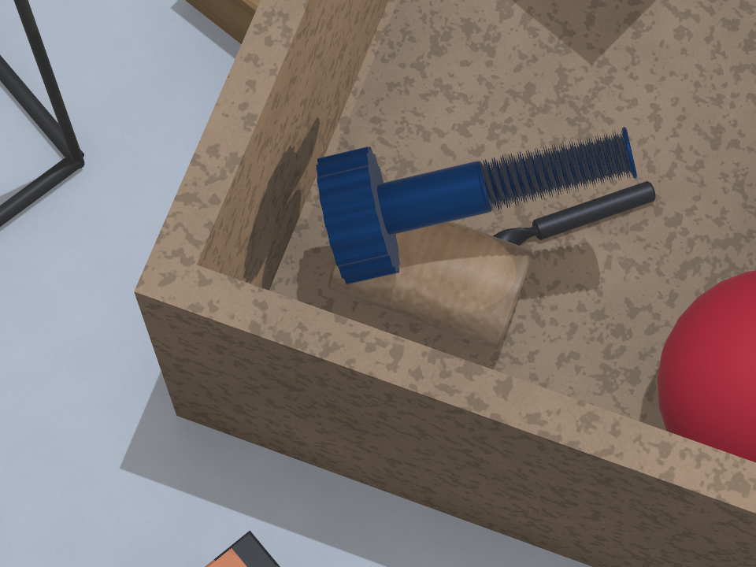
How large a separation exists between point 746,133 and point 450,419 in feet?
0.63

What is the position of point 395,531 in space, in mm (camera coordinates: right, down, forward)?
(5, 77, 649)

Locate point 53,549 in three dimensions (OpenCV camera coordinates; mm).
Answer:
(-100, 82, 647)

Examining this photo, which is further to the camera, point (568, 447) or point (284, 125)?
point (284, 125)

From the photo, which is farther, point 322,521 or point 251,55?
point 322,521

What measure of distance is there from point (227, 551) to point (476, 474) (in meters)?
0.07

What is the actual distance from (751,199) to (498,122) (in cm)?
8.6

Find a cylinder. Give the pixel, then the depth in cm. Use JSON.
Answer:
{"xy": [449, 282], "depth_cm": 63.4}

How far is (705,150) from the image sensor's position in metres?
0.69

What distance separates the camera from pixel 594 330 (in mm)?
667

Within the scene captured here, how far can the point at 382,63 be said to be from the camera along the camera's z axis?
698 mm

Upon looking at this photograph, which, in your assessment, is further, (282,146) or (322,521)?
(322,521)

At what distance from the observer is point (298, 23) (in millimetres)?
573

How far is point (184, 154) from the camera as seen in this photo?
691mm

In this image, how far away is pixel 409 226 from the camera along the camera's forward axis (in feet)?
2.00

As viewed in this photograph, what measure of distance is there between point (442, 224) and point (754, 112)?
0.12 m

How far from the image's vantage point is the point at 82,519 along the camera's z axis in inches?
25.59

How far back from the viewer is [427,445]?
0.58m
